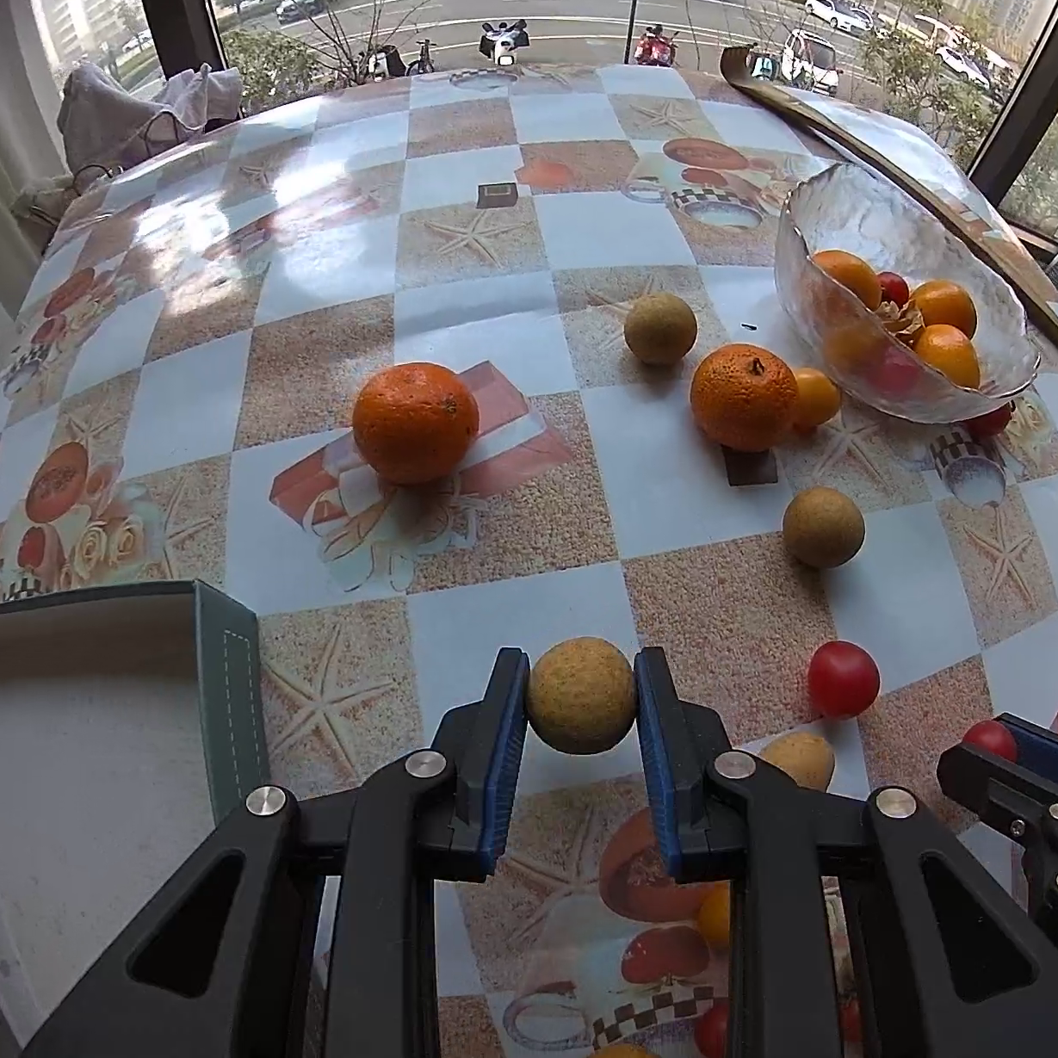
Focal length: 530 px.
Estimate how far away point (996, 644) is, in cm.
15.9
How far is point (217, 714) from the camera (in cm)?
10.8
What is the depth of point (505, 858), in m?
0.127
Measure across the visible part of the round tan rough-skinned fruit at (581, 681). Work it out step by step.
Physical size ~ 2.6 cm
Edge pixels: (581, 636), (581, 755)
Size in the image = 755 - 636 = 119 px
